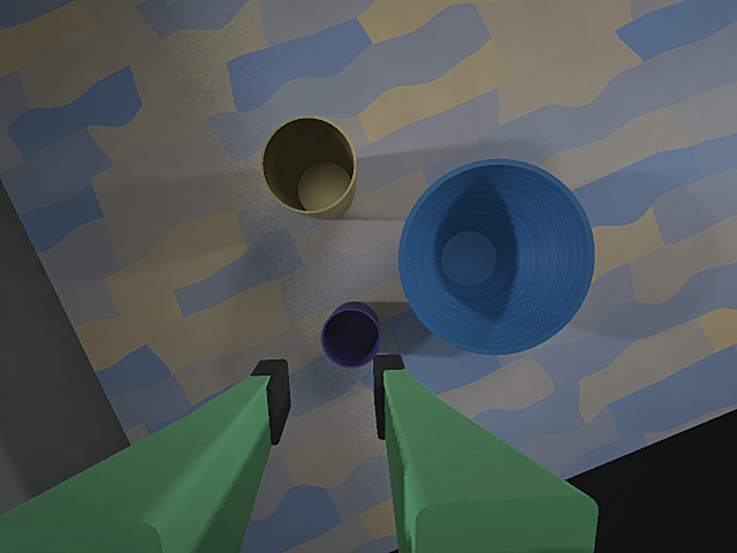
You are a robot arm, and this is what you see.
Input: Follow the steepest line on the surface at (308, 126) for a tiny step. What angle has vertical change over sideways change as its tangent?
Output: about 88°
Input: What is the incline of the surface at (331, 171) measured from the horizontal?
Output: about 1°
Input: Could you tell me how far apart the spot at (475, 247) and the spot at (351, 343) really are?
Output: about 0.15 m
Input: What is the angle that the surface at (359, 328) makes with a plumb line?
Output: about 90°
